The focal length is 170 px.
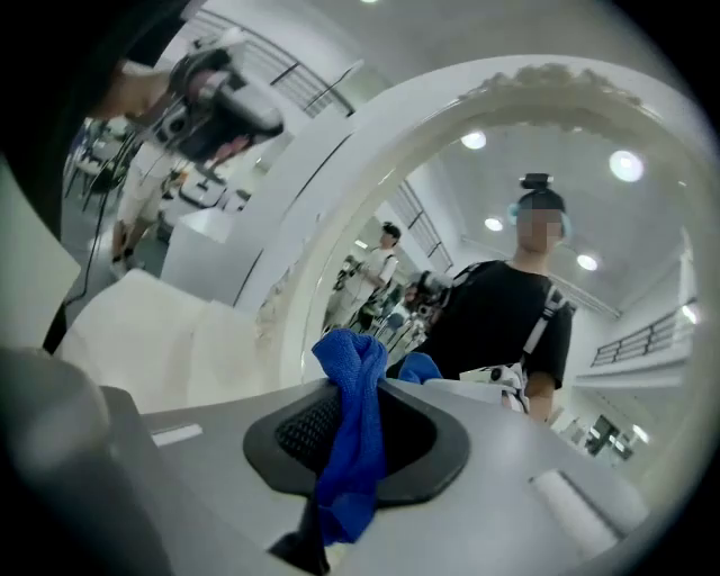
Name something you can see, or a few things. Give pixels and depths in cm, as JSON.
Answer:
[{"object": "cloth", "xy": [351, 441], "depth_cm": 7.6}]

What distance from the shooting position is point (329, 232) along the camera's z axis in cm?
29.7

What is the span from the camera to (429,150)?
264 millimetres

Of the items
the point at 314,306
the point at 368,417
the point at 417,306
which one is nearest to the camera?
the point at 368,417

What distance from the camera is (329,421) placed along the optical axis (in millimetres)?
79

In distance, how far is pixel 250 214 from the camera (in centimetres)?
92.1

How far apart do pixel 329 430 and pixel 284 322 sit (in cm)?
19.9

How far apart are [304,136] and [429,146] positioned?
1033 mm

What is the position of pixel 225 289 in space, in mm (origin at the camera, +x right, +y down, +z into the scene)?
(-929, -7, 1001)

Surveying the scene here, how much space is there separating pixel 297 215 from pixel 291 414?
3.679 ft

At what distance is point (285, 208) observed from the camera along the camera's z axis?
39.57 inches

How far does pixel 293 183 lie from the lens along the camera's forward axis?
954mm

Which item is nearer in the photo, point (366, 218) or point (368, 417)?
point (368, 417)

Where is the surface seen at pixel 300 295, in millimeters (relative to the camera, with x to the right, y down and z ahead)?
(-96, 8, 270)

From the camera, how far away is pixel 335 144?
0.939 m

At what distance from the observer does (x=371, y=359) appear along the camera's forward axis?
0.103 meters

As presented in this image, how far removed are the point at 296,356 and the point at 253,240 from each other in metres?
1.067

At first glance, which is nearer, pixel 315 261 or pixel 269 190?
pixel 315 261
